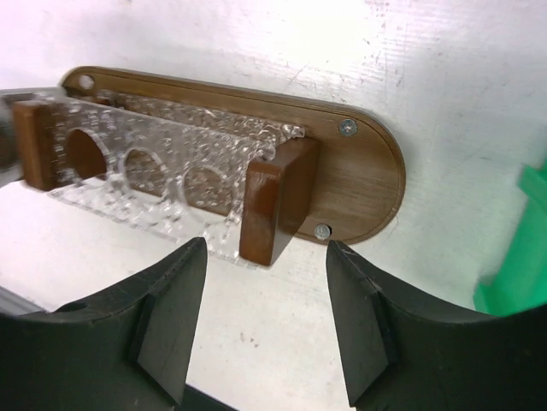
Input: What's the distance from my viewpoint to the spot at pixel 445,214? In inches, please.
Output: 9.4
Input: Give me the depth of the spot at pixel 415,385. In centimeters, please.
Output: 6.4
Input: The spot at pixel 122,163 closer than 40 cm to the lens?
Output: Yes
